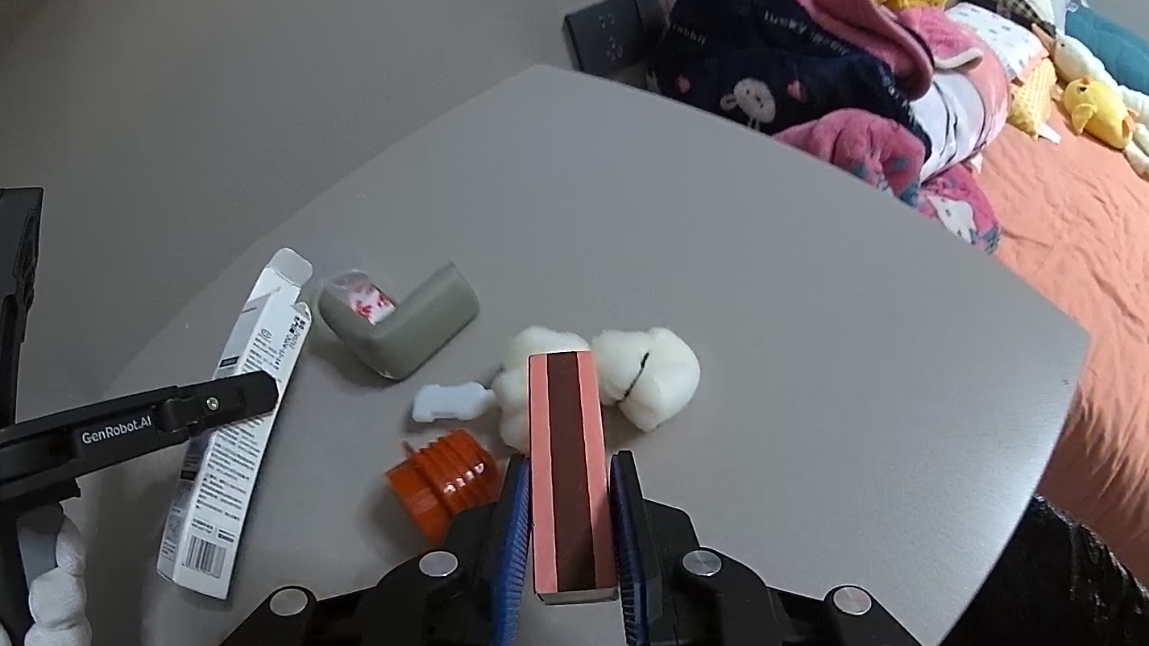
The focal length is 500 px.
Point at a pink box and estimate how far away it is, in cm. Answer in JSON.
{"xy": [568, 474], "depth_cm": 11.1}
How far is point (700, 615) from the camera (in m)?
0.069
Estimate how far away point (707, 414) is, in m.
0.178
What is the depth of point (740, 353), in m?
0.190
